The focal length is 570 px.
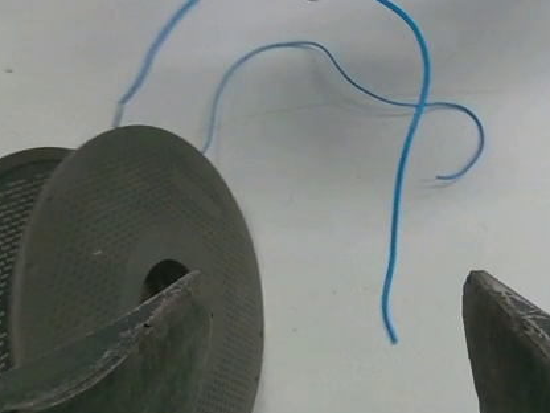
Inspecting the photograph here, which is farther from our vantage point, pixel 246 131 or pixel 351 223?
pixel 246 131

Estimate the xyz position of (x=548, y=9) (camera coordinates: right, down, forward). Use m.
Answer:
(0.172, -0.124, 0.340)

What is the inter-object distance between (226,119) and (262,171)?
5.1 centimetres

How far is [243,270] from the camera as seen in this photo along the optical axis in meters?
0.38

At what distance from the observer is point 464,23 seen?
36.2cm

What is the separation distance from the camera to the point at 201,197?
0.35 metres

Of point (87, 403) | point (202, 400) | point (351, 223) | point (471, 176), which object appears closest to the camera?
point (87, 403)

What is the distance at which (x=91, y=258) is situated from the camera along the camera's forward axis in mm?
264

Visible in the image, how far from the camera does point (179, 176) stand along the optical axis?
0.33 metres

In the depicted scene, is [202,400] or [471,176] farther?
[471,176]

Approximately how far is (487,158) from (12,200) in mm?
270

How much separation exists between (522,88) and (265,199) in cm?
18.9

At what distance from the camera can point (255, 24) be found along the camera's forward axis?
43.4 cm

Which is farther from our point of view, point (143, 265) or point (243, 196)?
point (243, 196)

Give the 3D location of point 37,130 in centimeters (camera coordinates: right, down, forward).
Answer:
(-20.3, -6.6, 52.1)

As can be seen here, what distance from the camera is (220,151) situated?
1.421 feet

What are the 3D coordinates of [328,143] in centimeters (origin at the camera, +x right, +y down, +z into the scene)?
(3.8, -4.4, 39.5)

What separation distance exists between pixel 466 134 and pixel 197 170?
0.17 m

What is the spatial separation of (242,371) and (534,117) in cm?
24.2

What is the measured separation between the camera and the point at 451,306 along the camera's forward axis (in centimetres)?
34.3

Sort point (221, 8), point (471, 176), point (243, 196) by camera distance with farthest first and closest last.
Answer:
point (221, 8)
point (243, 196)
point (471, 176)

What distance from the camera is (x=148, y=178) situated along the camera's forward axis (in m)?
0.31

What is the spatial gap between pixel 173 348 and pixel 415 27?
1.054ft
